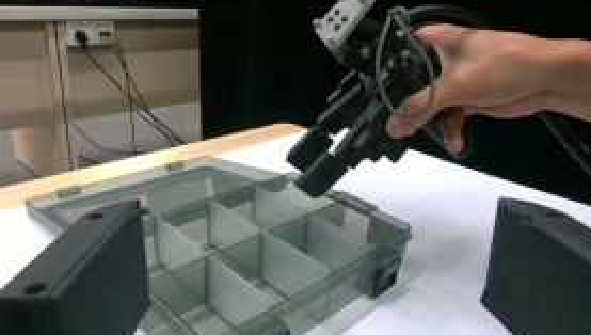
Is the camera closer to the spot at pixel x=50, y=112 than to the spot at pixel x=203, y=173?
no
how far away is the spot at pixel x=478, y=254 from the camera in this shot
40.9 centimeters
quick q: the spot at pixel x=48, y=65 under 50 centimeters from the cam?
no
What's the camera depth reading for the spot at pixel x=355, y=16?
32.7 centimeters
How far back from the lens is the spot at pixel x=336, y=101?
40.4 centimeters
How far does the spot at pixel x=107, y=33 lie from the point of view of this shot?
117.8 centimeters
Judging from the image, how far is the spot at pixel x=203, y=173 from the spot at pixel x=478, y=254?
28.0 centimeters
